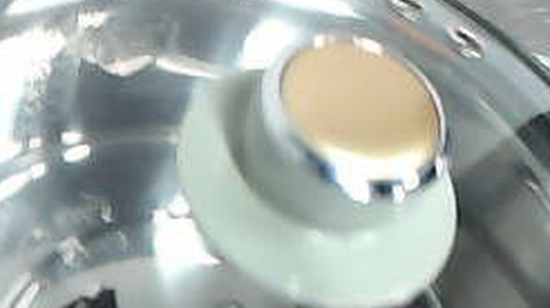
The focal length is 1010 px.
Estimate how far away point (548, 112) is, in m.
0.332
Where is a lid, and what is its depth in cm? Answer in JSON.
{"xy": [43, 157], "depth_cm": 31.9}
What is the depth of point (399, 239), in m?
0.239
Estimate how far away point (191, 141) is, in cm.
24.0
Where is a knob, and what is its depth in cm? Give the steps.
Location: (334, 161)
Edges: (207, 236), (445, 134)
Span in the image = sqrt((445 - 207)^2 + (236 - 134)^2) = 259 px
True span ≈ 5.9 cm
Depth = focal length * true span / span in the image = 1010 * 5.9 / 259 = 23.0 cm
